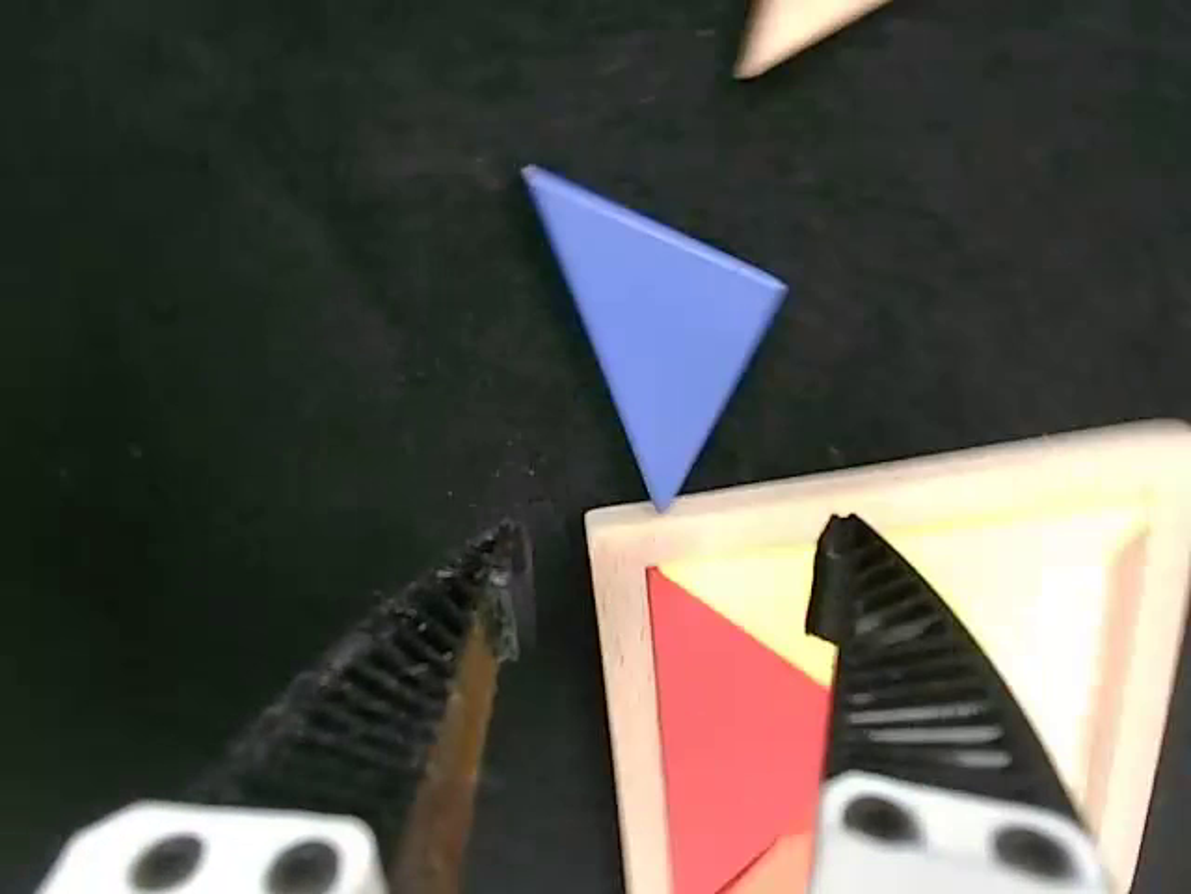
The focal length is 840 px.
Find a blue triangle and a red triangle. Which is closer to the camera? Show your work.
Blue triangle: pixel (676, 311), depth ≈ 15.3 cm
Red triangle: pixel (741, 716), depth ≈ 19.6 cm
Depths: 15.3 < 19.6
Answer: blue triangle
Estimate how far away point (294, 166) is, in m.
0.143
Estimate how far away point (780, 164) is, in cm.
15.1
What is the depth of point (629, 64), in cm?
14.2
